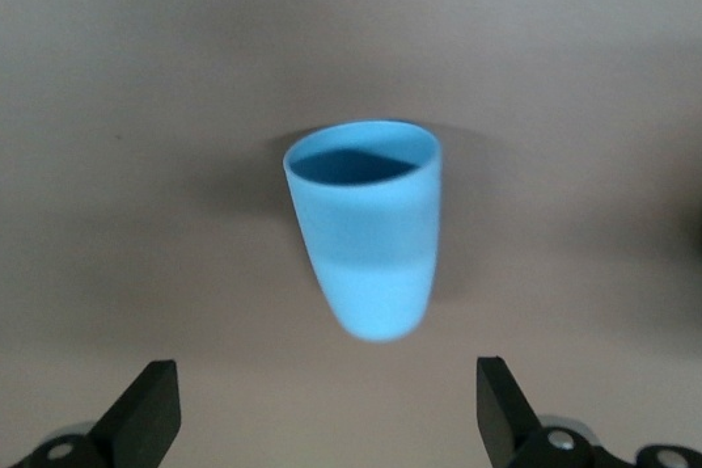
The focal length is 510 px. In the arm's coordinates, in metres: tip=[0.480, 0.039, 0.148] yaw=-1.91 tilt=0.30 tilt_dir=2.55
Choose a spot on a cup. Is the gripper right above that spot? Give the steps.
Cup: pixel (367, 239)
Where the gripper would land: (352, 228)
Gap right in the image ≈ 0.007 m
Gap up in the image ≈ -0.007 m
Image right, in the arm's axes = (cos(yaw), sin(yaw)) = (cos(-1.91), sin(-1.91)) = (-0.333, -0.943)
Image up, in the arm's axes = (-sin(yaw), cos(yaw)) = (0.943, -0.333)
Move = gap right * image right + gap up * image up = 0.007 * (-0.333, -0.943) + (-0.007) * (0.943, -0.333) = (-0.009, -0.004) m
Target = tip + move = (0.480, 0.039) + (-0.009, -0.004) = (0.471, 0.035) m
Length of the move = sqrt((-0.009)^2 + (-0.004)^2) = 0.010 m
Lined up (within 0.02 m)? 0.010 < 0.02, so yes
